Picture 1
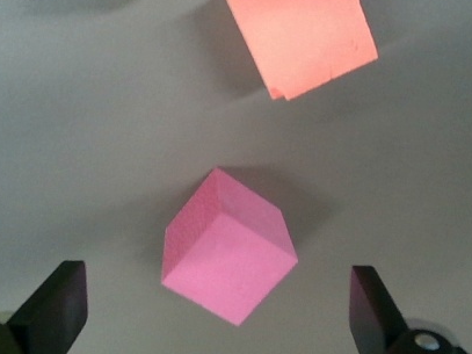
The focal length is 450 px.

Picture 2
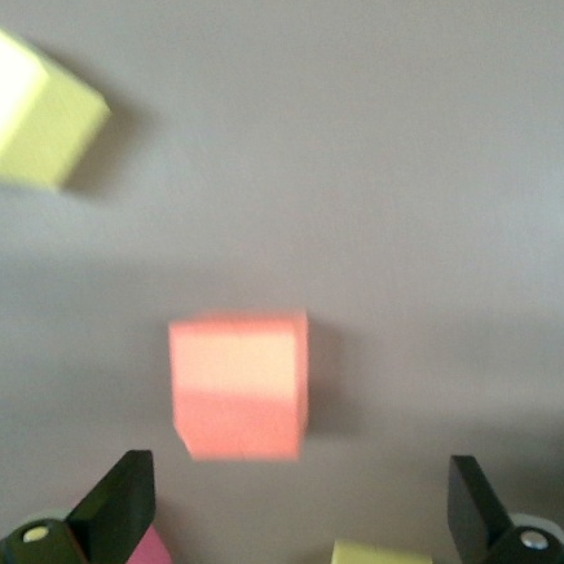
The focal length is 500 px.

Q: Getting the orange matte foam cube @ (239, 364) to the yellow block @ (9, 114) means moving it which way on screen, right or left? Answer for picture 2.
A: left
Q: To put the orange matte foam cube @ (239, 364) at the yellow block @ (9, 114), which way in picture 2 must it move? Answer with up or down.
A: up
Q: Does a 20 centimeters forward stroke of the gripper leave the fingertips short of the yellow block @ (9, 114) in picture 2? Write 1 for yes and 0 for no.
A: 0
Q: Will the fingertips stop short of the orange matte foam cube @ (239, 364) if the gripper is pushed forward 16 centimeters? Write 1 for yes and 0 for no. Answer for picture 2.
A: 0
